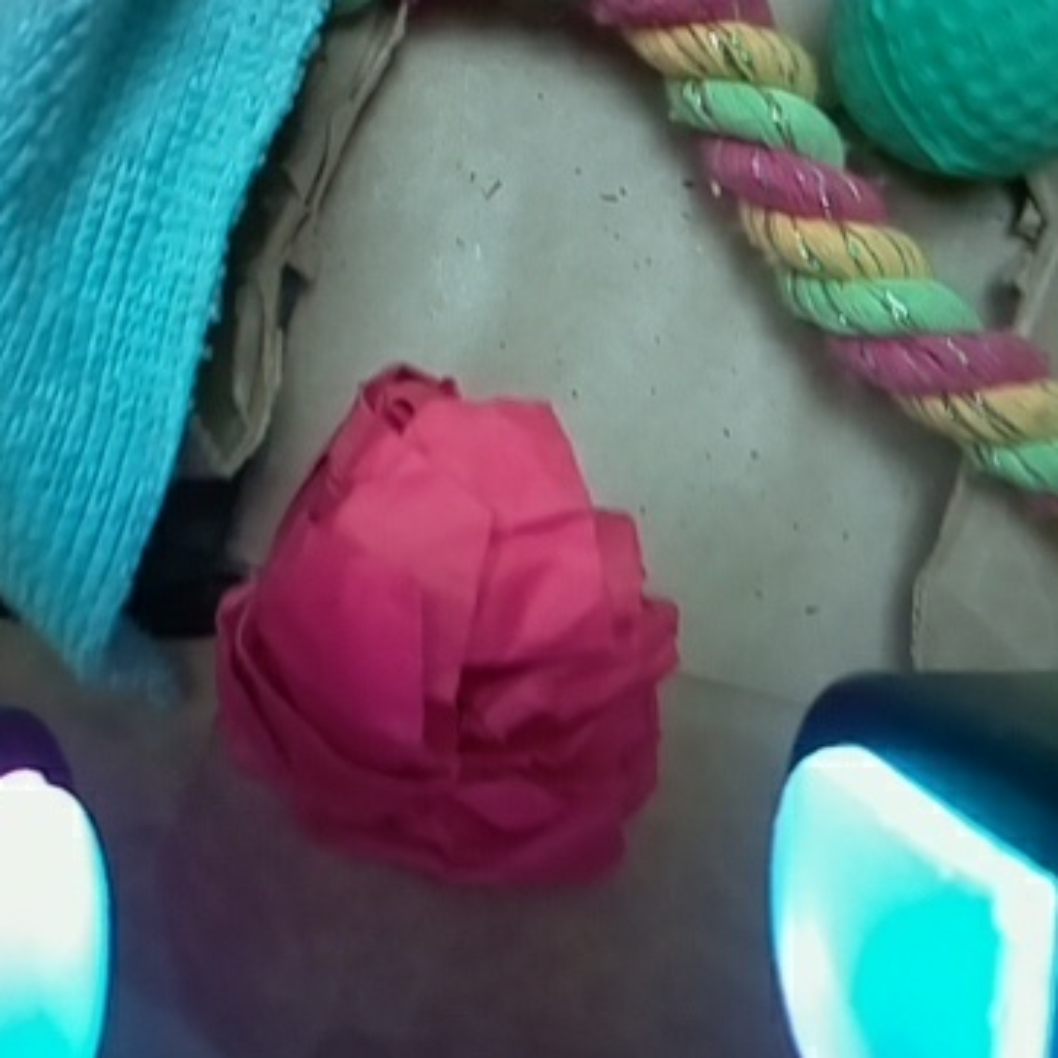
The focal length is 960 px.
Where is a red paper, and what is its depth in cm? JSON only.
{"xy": [449, 649], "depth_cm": 9.9}
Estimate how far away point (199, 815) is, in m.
0.141
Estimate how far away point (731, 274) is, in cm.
14.5
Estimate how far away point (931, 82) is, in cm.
11.4
